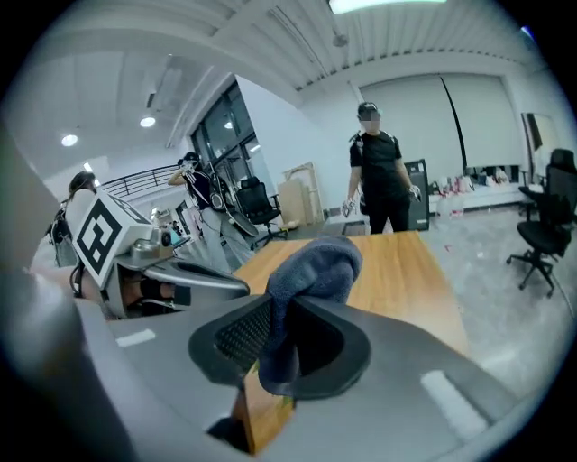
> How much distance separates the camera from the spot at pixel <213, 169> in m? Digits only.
4.83
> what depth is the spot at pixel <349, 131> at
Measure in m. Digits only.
2.18
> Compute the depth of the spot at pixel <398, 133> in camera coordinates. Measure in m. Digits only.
1.82
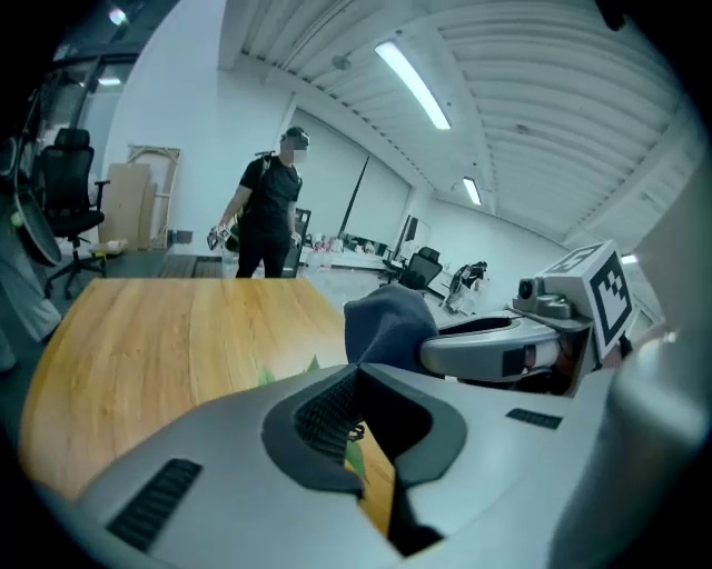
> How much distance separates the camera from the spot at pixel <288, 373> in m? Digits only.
0.38
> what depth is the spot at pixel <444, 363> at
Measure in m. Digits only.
0.10
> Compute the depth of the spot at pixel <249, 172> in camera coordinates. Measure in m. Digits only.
1.00
